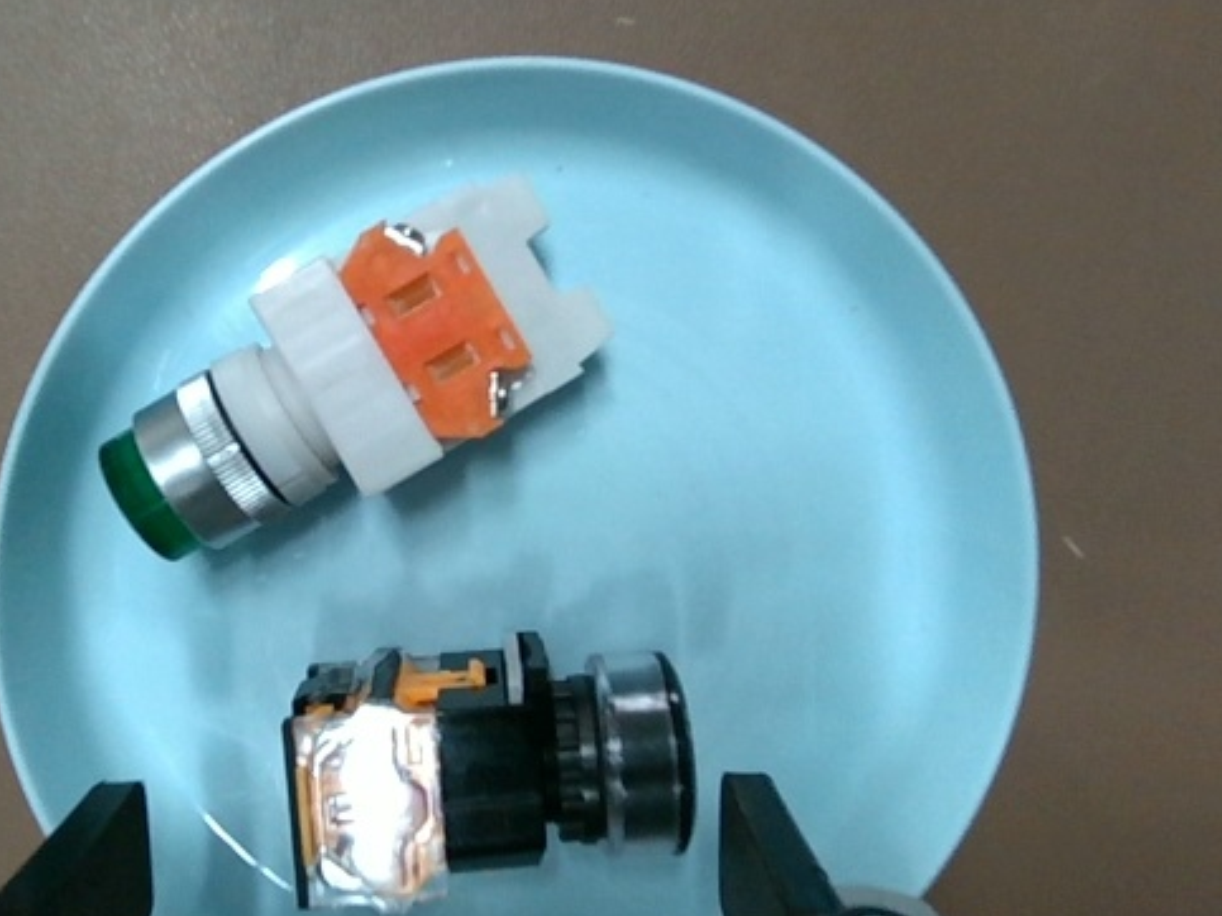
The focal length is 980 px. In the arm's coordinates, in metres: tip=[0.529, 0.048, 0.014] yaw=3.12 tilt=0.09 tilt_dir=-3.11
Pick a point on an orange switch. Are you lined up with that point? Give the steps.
Orange switch: pixel (481, 775)
Spot straight below the gripper: (441, 800)
Offset right in the picture ≈ 0.007 m
Offset up in the picture ≈ 0.007 m
Picture right, in the arm's axes = (cos(yaw), sin(yaw)) = (cos(3.12), sin(3.12)) = (-1.000, 0.022)
Picture up, in the arm's axes = (-sin(yaw), cos(yaw)) = (-0.022, -1.000)
Move = offset right × picture right + offset up × picture up = 0.007 × (-1.000, 0.022) + 0.007 × (-0.022, -1.000) = (-0.007, -0.007) m
Goal = tip + move = (0.529, 0.048) + (-0.007, -0.007) = (0.522, 0.041) m
Distance to move = √((-0.007)² + (-0.007)²) = 0.010 m
Lined up (within 0.02 m)? 0.010 < 0.02, so yes
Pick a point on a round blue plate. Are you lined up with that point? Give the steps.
Round blue plate: pixel (871, 396)
Spot straight below the gripper: (441, 800)
Offset right in the picture ≈ 0.085 m
Offset up in the picture ≈ 0.065 m
Picture right, in the arm's axes = (cos(yaw), sin(yaw)) = (cos(3.12), sin(3.12)) = (-1.000, 0.022)
Picture up, in the arm's axes = (-sin(yaw), cos(yaw)) = (-0.022, -1.000)
Move = offset right × picture right + offset up × picture up = 0.085 × (-1.000, 0.022) + 0.065 × (-0.022, -1.000) = (-0.086, -0.063) m
Goal = tip + move = (0.529, 0.048) + (-0.086, -0.063) = (0.443, -0.015) m
Distance to move = √((-0.086)² + (-0.063)²) = 0.107 m
Lined up (within 0.02 m)? 0.107 ≥ 0.02, so no
